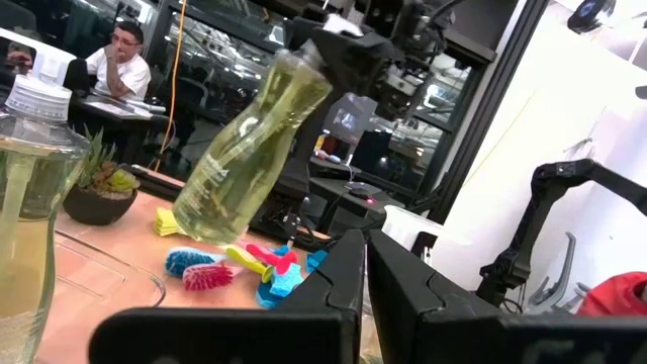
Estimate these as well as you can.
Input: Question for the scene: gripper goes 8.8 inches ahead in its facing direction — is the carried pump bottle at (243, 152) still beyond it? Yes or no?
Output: no
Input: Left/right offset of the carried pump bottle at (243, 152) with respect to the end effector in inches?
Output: 2.8 left
